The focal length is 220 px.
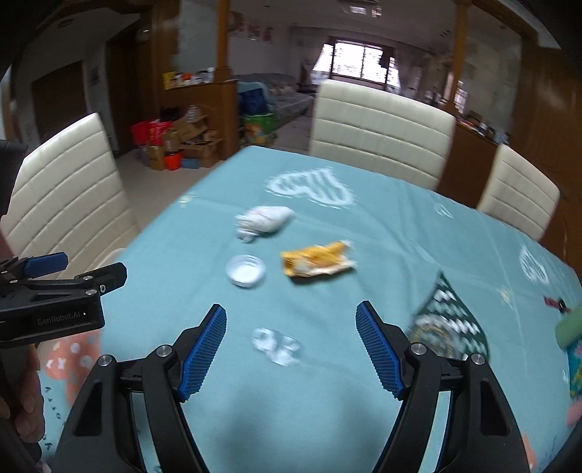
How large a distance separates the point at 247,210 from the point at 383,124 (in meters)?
0.453

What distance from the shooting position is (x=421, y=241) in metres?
0.329

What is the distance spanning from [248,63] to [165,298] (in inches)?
174.07

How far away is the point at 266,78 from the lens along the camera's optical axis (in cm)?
349.7

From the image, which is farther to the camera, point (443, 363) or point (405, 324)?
point (405, 324)

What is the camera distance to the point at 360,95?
483 millimetres

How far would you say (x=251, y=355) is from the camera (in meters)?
0.198

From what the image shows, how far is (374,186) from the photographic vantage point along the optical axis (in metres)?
0.444

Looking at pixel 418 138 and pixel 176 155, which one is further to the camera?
pixel 176 155

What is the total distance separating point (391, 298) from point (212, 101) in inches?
91.45

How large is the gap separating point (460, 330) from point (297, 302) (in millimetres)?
222

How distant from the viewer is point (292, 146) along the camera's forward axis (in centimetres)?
261.6

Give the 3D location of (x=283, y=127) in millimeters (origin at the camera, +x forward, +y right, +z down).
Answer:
(3215, -115, -1919)

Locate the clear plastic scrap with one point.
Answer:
(276,344)

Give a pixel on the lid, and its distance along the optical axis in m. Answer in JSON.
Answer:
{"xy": [246, 271], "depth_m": 0.266}

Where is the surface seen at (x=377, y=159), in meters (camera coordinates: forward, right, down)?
(0.573, 0.248, -0.252)

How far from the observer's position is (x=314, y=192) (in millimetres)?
405

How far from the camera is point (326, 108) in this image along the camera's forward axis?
0.528 meters

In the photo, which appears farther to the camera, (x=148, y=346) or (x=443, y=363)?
(x=148, y=346)
